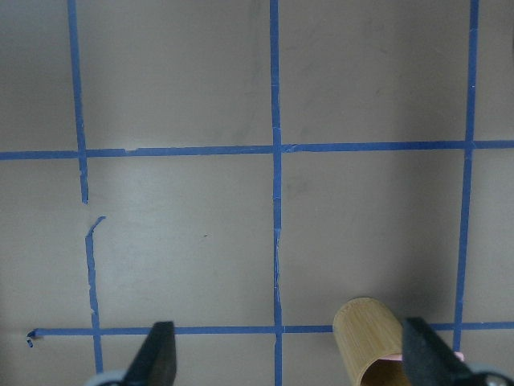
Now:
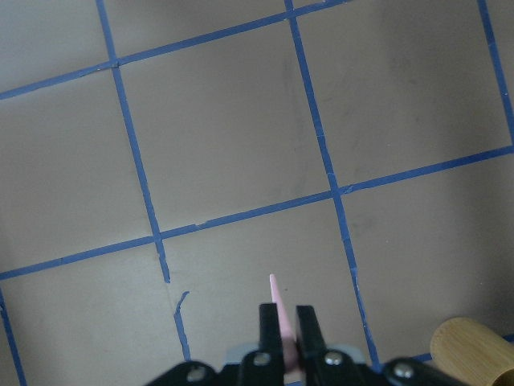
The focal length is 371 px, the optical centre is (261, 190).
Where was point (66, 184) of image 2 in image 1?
out of view
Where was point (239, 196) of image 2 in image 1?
[177, 130]
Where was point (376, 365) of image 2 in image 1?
[278, 326]
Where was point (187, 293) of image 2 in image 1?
[103, 218]
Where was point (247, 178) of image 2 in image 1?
[189, 112]
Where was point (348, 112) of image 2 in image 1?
[308, 67]
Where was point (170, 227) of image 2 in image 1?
[98, 146]
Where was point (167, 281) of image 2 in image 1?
[84, 201]
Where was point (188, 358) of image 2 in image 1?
[92, 282]
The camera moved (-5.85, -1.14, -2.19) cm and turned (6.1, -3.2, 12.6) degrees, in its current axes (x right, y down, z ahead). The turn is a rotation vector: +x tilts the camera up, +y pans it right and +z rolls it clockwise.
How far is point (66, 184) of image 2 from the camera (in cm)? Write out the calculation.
Match in image 1: out of view, so can't triangulate
Depth ≈ 50.6 cm
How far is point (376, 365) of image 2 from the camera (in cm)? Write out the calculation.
Match in image 1: (278, 326)
Lens distortion: small
Corrected for the turn = (278, 326) rotated by (-6.1, 3.2, -12.6) degrees = (335, 364)
Parallax in x = 335 − 376 = -41 px
Pixels from centre = 335 − 261 = 74 px
Depth = (focal length × move right − pixels from centre × move ahead) / parallax = (371 × (-5.85) − 74 × (-2.19)) / (-41) = (-2170.35 − (-162.06)) / (-41) = -2008.29 / (-41) = 49.0 cm
